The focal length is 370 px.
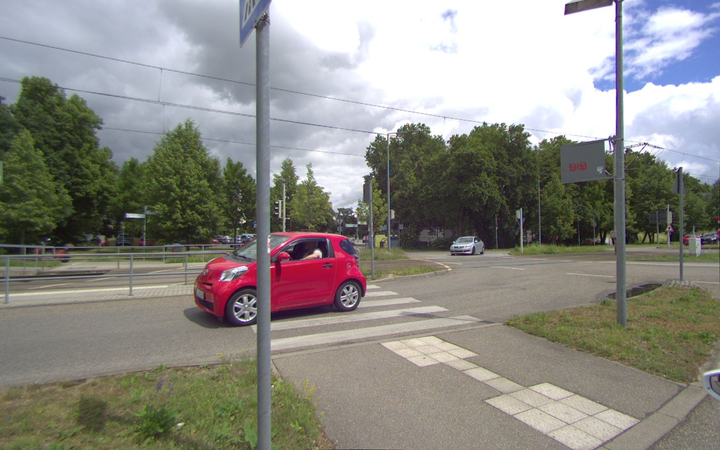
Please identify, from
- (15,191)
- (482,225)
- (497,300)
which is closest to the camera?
(497,300)

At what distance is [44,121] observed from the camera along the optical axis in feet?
88.4

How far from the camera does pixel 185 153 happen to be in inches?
1006

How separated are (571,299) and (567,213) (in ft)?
132

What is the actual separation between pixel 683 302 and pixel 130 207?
32830 millimetres

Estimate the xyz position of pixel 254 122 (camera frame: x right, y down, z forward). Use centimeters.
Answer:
(-59, -55, 202)

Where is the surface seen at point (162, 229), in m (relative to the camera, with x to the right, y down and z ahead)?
(-13.42, 0.11, 24.75)

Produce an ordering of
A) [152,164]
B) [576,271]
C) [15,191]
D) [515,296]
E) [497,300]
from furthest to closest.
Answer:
[152,164], [15,191], [576,271], [515,296], [497,300]

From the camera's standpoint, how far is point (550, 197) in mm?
43151

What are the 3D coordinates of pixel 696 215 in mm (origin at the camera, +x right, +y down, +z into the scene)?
(49737, -1802, 55048)

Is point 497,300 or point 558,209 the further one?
point 558,209

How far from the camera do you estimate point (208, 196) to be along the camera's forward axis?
25692mm

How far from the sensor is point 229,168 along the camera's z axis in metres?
36.8

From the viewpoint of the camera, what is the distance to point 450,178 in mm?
42453

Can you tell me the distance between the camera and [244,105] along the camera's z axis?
2.09 metres

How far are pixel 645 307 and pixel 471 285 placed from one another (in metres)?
4.24

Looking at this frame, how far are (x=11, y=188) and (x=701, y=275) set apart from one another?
3254 cm

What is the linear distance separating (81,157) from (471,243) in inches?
1252

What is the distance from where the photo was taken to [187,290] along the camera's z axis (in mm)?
8398

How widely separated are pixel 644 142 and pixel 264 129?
1172 inches

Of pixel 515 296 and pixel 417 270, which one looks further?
pixel 417 270

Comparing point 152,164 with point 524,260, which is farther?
point 152,164

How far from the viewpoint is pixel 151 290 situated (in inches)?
322
